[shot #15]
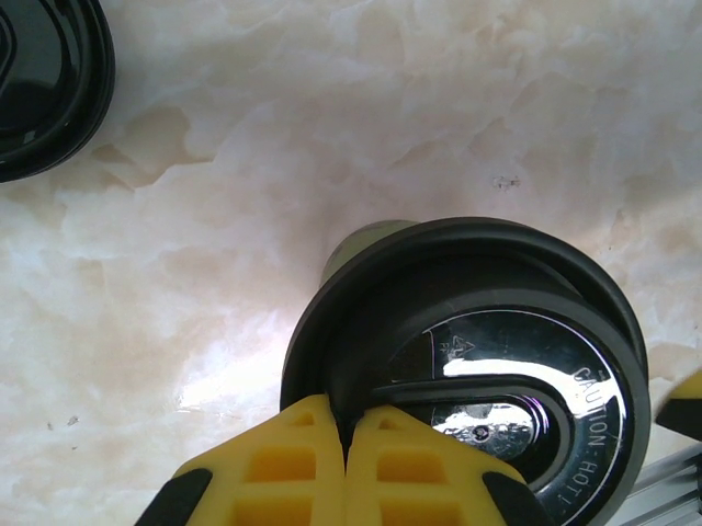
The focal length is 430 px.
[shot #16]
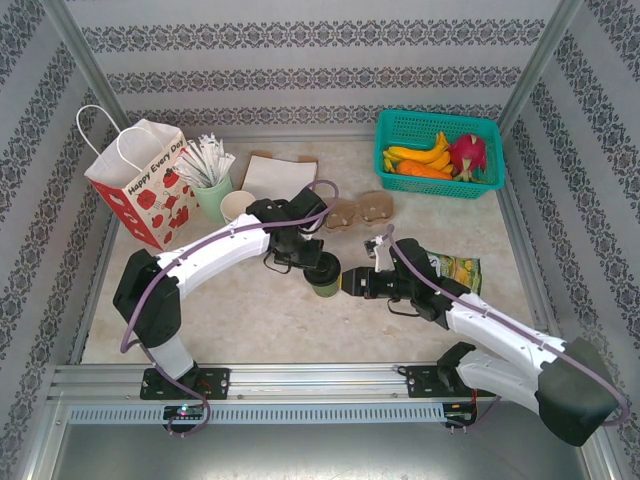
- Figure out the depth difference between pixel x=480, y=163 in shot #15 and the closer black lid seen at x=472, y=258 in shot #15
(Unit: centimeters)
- 11.5 centimeters
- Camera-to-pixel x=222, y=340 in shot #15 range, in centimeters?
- 20.0 centimeters
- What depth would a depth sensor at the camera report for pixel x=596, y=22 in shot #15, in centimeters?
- 20.1 centimeters
